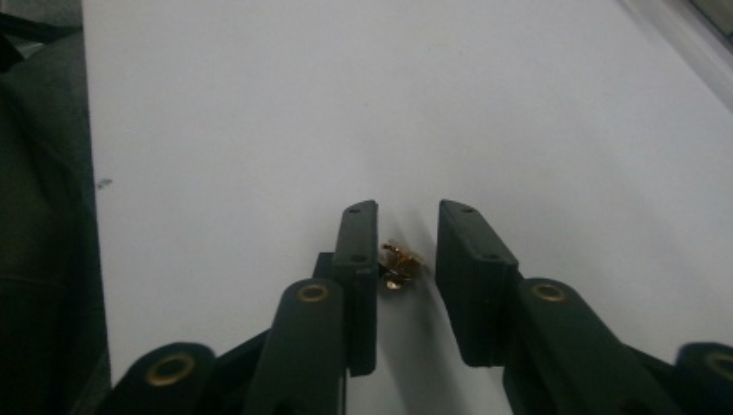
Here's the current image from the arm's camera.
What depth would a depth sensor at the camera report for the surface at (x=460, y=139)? ~12.6 centimetres
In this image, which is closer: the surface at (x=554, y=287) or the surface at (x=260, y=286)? The surface at (x=554, y=287)
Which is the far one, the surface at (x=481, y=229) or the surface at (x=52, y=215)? The surface at (x=52, y=215)
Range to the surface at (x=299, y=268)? ~11.6 centimetres
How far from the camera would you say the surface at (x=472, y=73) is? ~13.6 centimetres
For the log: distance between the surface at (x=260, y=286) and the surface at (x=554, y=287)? ~8.3 centimetres
